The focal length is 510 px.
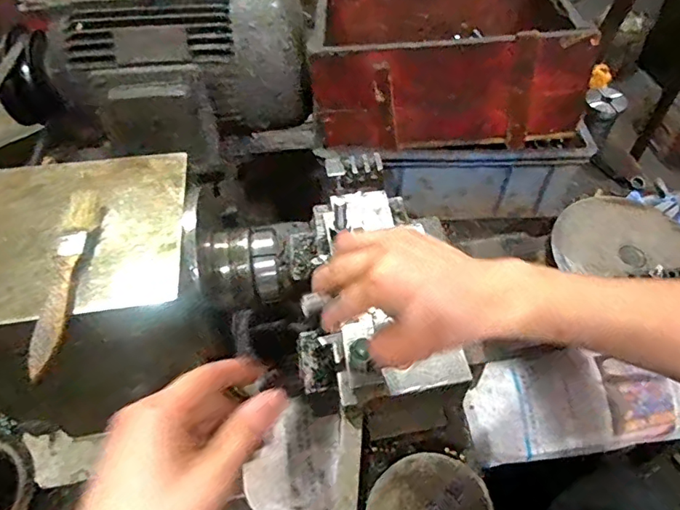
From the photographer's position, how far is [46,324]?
1.177 feet

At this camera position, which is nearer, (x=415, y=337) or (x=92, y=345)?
(x=415, y=337)

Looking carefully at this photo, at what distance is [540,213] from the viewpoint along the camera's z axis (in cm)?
80.6

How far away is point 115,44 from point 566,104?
0.565 meters

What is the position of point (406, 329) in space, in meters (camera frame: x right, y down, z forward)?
(0.041, 0.044, 0.308)

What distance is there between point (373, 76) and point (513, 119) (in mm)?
196

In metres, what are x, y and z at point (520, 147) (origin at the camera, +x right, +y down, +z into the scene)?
(0.250, -0.150, 0.676)

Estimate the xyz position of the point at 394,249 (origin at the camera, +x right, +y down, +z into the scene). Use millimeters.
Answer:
(35, -4, 315)

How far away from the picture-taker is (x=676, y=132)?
186.6 cm

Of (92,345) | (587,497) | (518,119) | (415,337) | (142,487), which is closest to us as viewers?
(142,487)

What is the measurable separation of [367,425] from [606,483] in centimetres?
33.0

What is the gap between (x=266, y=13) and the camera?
25.61 inches

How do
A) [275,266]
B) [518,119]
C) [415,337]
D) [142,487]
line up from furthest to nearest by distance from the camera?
[518,119] > [275,266] > [415,337] > [142,487]

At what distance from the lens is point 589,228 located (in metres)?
0.590

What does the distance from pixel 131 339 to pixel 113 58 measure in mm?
390

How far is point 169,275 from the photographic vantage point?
387 mm

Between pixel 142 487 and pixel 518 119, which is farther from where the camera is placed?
pixel 518 119

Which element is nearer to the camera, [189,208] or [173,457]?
[173,457]

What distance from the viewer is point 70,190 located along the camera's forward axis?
43.4cm

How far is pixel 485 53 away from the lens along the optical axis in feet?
1.879

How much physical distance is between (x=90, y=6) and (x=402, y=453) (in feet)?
2.000

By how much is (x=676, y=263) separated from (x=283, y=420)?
19.13 inches

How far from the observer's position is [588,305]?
30.8 cm
